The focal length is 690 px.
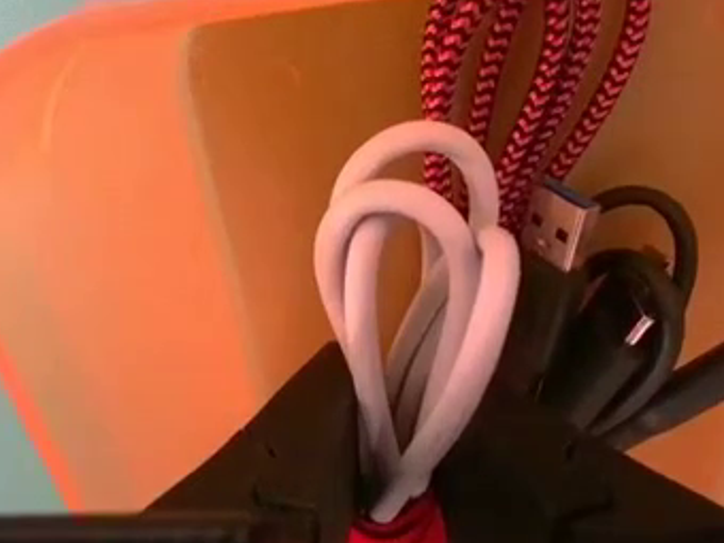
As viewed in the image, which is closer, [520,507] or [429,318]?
[520,507]

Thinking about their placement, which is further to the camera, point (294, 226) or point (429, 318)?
point (294, 226)

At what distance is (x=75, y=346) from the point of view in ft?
0.509

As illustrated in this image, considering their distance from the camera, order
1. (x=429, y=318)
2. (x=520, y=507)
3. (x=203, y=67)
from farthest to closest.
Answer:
(x=203, y=67) → (x=429, y=318) → (x=520, y=507)

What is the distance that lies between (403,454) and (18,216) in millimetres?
99

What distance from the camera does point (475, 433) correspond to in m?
0.080

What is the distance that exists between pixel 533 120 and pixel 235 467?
8.0 centimetres

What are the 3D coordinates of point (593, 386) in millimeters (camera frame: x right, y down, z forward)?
(42, 21, 127)

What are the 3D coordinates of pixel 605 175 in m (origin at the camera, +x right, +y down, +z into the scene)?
(0.051, -0.020, 0.146)

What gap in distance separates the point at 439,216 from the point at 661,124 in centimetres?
8.5

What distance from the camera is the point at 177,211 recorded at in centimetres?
14.4

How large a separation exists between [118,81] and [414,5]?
5.9 centimetres

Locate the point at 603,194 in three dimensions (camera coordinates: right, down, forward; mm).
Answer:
(46, -15, 134)

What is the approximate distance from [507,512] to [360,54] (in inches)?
3.60

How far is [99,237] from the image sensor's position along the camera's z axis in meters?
0.144

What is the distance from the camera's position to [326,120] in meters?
0.138

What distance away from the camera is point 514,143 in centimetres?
12.0

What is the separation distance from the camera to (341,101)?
0.448 feet

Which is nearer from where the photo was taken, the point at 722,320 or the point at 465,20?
the point at 465,20

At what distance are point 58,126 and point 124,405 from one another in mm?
68

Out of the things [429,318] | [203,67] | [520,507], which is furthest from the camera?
[203,67]

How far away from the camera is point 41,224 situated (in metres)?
0.141

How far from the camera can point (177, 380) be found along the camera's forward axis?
16.3 cm
